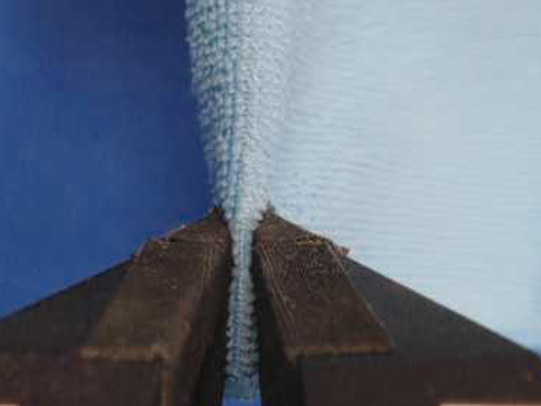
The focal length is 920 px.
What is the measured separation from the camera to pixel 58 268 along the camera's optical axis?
0.195 metres

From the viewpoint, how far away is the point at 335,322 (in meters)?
0.091

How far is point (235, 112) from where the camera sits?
0.150 metres

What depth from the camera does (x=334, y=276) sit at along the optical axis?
109 millimetres

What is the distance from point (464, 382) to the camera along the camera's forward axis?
76 millimetres

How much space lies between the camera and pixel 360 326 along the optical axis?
0.090 metres

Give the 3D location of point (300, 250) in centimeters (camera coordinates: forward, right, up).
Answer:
(12.3, 0.4, -0.6)

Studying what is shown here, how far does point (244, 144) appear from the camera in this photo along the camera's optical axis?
14.9 centimetres

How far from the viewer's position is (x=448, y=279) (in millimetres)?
196

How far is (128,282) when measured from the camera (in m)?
0.104
